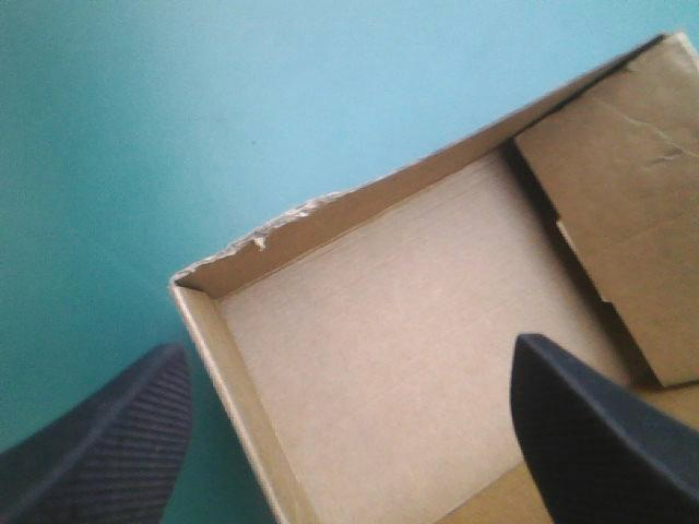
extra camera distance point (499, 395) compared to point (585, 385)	0.204 metres.
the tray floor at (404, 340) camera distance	0.301 metres.
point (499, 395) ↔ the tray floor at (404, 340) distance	0.059 metres.
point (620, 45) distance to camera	0.340 metres.
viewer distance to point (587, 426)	0.087 metres.
